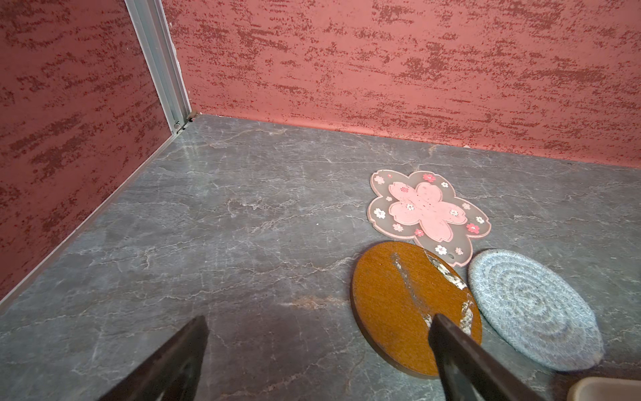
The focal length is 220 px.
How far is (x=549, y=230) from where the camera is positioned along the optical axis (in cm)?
28.4

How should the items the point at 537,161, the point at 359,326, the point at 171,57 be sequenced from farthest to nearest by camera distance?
the point at 537,161 → the point at 171,57 → the point at 359,326

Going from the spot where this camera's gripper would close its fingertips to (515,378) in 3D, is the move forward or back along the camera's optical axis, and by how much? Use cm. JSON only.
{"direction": "back", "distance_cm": 3.3}

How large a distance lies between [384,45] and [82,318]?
45.9 centimetres

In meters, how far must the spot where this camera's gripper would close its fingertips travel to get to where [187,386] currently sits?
0.05

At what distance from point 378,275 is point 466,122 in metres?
0.37

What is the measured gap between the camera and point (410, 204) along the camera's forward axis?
29.3 centimetres

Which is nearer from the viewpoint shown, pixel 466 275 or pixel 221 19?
pixel 466 275

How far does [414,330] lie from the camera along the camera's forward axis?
0.18 metres

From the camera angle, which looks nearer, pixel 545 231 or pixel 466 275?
pixel 466 275

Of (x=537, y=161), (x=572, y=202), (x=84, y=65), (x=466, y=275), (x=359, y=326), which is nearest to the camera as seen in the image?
(x=359, y=326)

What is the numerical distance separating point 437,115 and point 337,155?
215 mm

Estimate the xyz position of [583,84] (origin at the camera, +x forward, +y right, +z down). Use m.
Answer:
(0.365, 0.432, -0.175)

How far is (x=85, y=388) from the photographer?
14.6 cm

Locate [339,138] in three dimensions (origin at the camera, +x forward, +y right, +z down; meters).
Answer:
(0.399, 0.037, -0.100)

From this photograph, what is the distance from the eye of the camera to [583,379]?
175mm

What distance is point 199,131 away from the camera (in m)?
0.37

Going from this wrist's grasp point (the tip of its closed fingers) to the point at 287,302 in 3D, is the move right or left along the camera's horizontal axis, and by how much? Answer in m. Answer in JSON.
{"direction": "left", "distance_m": 0.026}

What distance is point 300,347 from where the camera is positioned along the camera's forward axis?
17.4cm

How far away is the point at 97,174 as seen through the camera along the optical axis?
303mm

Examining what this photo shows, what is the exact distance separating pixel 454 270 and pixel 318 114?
333mm

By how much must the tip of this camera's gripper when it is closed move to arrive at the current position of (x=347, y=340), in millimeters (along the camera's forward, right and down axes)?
(85, 23, 56)

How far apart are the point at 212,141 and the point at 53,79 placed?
6.65 inches

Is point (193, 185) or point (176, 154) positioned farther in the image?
point (176, 154)

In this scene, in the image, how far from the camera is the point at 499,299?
0.700 feet

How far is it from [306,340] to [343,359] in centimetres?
3.0

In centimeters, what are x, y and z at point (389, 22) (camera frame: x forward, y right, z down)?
(33.3, 10.7, -24.5)
